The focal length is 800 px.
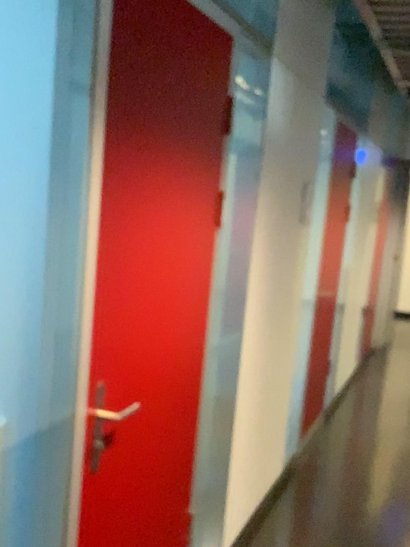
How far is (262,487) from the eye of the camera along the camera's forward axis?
413 centimetres

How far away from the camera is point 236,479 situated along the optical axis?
3.55 meters

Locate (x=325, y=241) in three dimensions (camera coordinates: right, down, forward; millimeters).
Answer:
(737, -196, 4947)

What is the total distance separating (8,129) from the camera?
163 cm

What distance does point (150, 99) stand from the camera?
6.78 ft

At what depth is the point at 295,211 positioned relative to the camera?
12.7 ft

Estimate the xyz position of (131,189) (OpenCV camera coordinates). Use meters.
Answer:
(-0.18, -0.21, 2.02)

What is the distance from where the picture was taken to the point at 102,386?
1969 millimetres

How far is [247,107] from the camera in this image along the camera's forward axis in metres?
2.98

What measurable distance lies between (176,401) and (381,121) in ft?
10.1

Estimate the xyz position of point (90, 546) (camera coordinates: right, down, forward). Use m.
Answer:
(-0.29, 0.70, 2.01)

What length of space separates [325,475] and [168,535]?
229 cm

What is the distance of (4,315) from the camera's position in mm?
1680

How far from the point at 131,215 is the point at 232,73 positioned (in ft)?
3.15

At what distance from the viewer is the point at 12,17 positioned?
5.31 feet

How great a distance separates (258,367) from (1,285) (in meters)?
2.10
